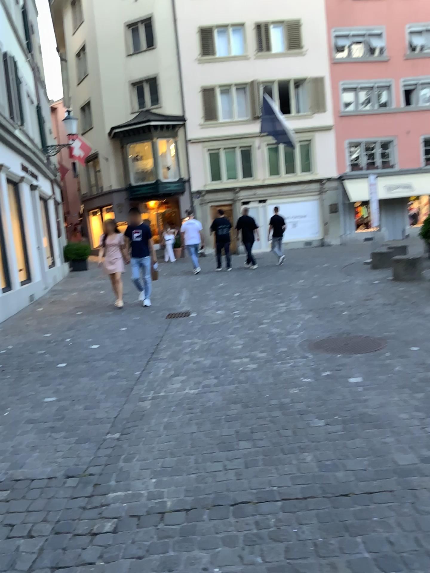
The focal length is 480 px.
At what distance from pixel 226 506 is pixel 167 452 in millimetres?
675

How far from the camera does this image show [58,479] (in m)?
2.57

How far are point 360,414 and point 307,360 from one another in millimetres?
1267

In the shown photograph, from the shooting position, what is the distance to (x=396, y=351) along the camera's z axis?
422 centimetres

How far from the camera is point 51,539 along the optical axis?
2076 millimetres

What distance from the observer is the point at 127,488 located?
2.41m

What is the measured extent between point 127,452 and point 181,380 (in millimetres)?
1271

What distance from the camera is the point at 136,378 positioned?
421cm

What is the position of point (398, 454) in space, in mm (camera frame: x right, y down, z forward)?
(943, 890, 2447)

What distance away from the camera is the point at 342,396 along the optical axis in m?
3.29

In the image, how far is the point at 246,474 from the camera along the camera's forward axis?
2.39 meters

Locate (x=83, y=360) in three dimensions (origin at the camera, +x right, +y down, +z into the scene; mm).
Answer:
(-1336, 817, 4883)

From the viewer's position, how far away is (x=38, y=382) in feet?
14.0

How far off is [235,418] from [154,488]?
862 mm

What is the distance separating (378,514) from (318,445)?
66cm

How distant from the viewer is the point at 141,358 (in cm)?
484

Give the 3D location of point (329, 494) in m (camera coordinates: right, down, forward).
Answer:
(0.51, 0.96, 2.14)
